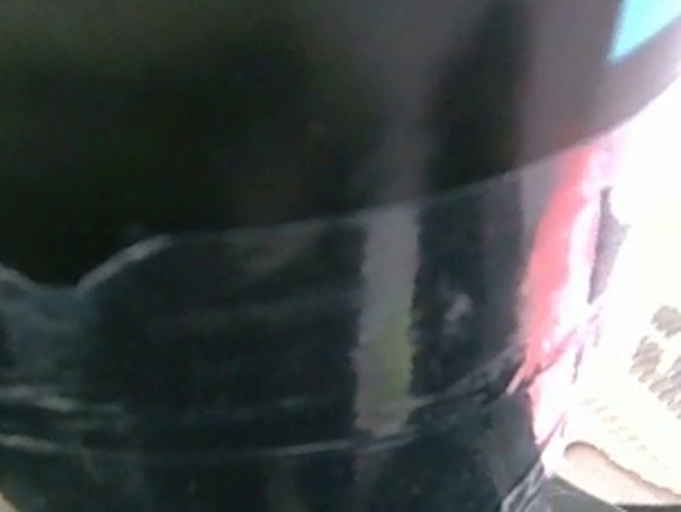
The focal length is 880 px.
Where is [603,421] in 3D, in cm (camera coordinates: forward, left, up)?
(59.1, -17.3, -11.0)

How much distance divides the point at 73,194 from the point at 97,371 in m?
0.012

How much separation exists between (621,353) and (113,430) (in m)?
0.629

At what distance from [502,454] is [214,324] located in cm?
3.2

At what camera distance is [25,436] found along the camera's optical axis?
0.056m

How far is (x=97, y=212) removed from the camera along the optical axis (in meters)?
0.047

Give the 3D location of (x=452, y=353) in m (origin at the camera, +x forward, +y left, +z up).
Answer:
(0.061, -0.008, -0.007)

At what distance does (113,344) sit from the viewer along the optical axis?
5.1cm

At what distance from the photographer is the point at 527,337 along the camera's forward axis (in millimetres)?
65

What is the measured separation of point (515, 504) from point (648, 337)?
0.616 meters

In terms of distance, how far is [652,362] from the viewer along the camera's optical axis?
0.640 meters

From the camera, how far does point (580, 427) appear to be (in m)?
0.587

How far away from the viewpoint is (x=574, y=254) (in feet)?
0.208

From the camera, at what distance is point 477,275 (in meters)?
0.058

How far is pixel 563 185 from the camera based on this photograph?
0.059 m

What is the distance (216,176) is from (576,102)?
0.075 ft

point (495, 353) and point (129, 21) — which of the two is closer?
point (129, 21)

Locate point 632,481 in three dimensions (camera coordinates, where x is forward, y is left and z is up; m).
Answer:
(0.557, -0.182, -0.142)
